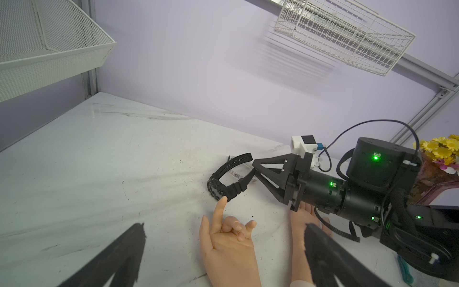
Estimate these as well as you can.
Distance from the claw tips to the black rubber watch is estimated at 10 inches.
